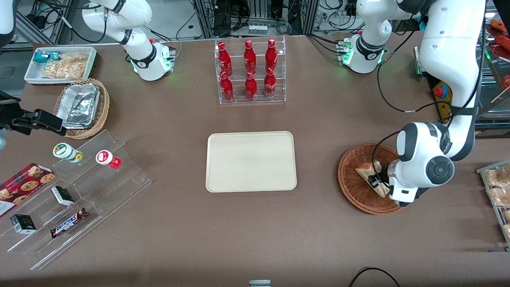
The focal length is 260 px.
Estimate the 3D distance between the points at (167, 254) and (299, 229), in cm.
52.2
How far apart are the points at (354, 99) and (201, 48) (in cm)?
83.0
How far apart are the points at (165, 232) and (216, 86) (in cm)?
70.3
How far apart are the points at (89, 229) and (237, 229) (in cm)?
60.3
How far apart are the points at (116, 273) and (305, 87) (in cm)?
111.8
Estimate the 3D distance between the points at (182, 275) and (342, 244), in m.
0.612
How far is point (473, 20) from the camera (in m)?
0.566
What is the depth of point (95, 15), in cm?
95.6
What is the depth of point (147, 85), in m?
1.292
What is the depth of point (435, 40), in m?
0.611
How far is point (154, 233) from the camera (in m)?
1.025
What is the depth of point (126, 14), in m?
0.961
